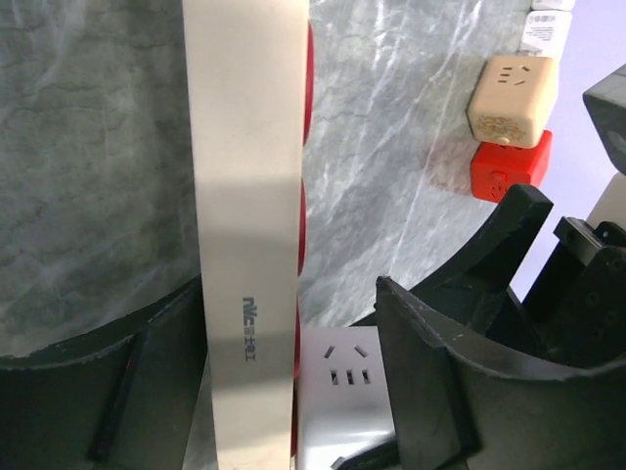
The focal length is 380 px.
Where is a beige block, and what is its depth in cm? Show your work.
Position in the image: (514, 98)
Endpoints: (506, 144), (519, 56)
Apparent span = sqrt((519 - 506)^2 + (144 - 56)^2) = 89 px
True span ≈ 7.4 cm
Depth = focal length * true span / apparent span = 380 * 7.4 / 89 = 31.6 cm
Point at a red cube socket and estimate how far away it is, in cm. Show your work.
Position in the image: (501, 166)
Endpoints: (472, 176), (549, 161)
Apparent span = sqrt((549 - 472)^2 + (176 - 161)^2) = 78 px
True span ≈ 7.6 cm
Depth = focal length * true span / apparent span = 380 * 7.6 / 78 = 37.0 cm
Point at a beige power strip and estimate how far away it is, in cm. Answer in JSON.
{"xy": [246, 44], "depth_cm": 7.9}
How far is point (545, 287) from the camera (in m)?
0.173
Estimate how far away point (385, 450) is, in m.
0.137
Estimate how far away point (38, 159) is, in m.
0.105
